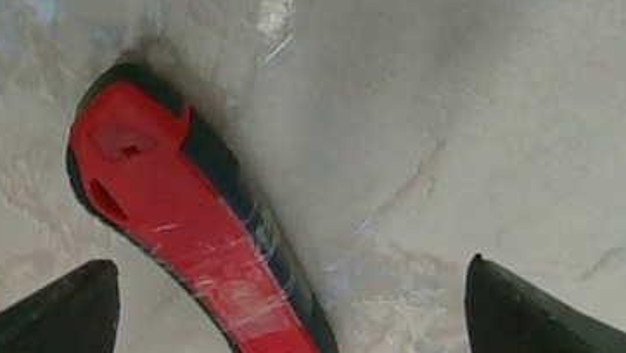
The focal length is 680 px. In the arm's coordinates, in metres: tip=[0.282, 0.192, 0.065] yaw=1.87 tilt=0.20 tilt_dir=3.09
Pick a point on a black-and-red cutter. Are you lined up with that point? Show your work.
Black-and-red cutter: at (153, 170)
Spot straight below the gripper: (277, 128)
Gap right in the image ≈ -0.032 m
Gap up in the image ≈ 0.004 m
Image right, in the arm's axes = (cos(yaw), sin(yaw)) = (cos(1.87), sin(1.87)) = (-0.295, 0.956)
Image up, in the arm's axes = (-sin(yaw), cos(yaw)) = (-0.956, -0.295)
Move = gap right × image right + gap up × image up = -0.032 × (-0.295, 0.956) + 0.004 × (-0.956, -0.295) = (0.006, -0.032) m
Goal = tip + move = (0.282, 0.192) + (0.006, -0.032) = (0.288, 0.160) m
Distance to move = √(0.006² + (-0.032)²) = 0.033 m
Lined up (within 0.02 m)? 0.033 ≥ 0.02, so no
